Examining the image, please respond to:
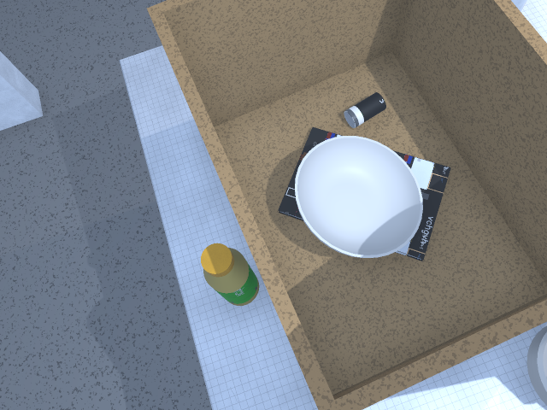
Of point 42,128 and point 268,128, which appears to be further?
point 42,128

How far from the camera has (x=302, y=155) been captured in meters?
0.62

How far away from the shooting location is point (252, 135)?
648 millimetres

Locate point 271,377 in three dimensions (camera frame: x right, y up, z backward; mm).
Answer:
(-2, -195, -537)

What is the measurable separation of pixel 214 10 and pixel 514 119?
31.8 cm

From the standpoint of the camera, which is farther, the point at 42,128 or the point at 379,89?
the point at 42,128

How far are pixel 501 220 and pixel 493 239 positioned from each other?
0.03 m

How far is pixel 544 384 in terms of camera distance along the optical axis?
47.6cm

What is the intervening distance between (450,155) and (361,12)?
8.29 inches

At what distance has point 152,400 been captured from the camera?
1.24 m

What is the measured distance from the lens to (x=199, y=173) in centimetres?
63.9

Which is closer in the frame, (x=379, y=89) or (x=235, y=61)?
(x=235, y=61)

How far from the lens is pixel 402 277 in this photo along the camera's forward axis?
1.833ft

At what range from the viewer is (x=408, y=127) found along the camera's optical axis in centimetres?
62.8

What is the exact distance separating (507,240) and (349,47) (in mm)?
313

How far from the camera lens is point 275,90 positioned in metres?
0.64

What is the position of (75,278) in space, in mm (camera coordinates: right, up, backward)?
(-570, -211, -1382)
